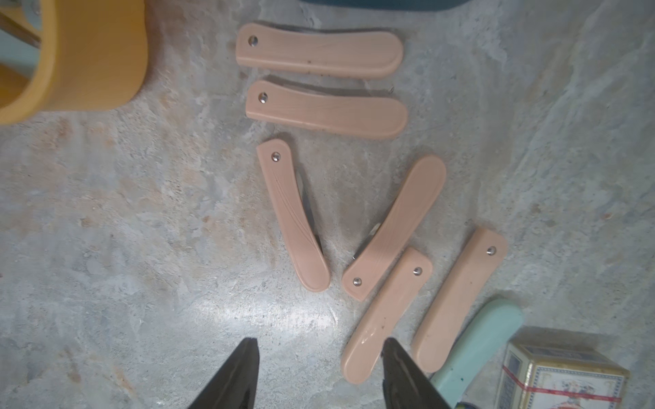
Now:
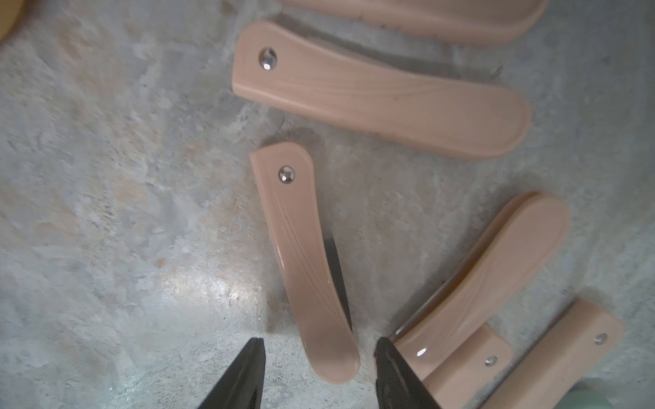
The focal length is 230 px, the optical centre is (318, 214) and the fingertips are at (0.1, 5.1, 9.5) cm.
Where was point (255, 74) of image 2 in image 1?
[257, 105]
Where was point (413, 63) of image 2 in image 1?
[342, 91]
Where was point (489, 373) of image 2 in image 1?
[419, 281]
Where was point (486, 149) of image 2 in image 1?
[382, 132]
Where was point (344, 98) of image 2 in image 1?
[303, 112]
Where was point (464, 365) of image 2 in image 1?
[398, 276]
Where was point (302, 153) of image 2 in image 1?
[284, 144]
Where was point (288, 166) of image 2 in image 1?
[276, 152]
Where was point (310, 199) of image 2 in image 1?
[290, 170]
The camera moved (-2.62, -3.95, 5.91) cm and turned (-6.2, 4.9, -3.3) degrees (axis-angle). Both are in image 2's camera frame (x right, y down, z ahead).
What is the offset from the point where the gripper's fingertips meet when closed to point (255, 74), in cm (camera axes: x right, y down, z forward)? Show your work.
Same point in image 1: (257, 105)
Lens distortion: small
Without the rotation = (257, 105) rotated by (6.2, -4.9, 3.3) degrees = (239, 65)
Disparity in x = 239 − 255 = -16 px
Pixels from centre = 239 − 318 = -79 px
Depth = (focal length × move right − pixels from centre × move ahead) ÷ disparity = (230 × (-2.62) − (-79) × 5.91) ÷ (-16) = (-602.6 − (-466.89)) ÷ (-16) = -135.71 ÷ (-16) = 8.5 cm
Right of the camera ≈ -2.3 cm
Down from the camera ≈ -4.9 cm
Offset = (right, down, depth) − fingertips = (-2.3, -4.9, 8.5) − (0.1, 5.1, 9.5) = (-2.4, -10.0, -1.0) cm
Between the fingers? no
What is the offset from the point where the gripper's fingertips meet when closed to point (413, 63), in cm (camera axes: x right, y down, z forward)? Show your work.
Same point in image 1: (342, 91)
Lens distortion: small
Without the rotation = (342, 91) rotated by (6.2, -4.9, 3.3) degrees = (331, 59)
Disparity in x = 331 − 413 = -82 px
Pixels from centre = 331 − 318 = 13 px
Depth = (focal length × move right − pixels from centre × move ahead) ÷ disparity = (230 × (-2.62) − 13 × 5.91) ÷ (-82) = (-602.6 − 76.83) ÷ (-82) = -679.43 ÷ (-82) = 8.3 cm
Right of the camera ≈ 3.5 cm
Down from the camera ≈ -5.1 cm
Offset = (right, down, depth) − fingertips = (3.5, -5.1, 8.3) − (0.1, 5.1, 9.5) = (3.4, -10.2, -1.2) cm
Between the fingers? no
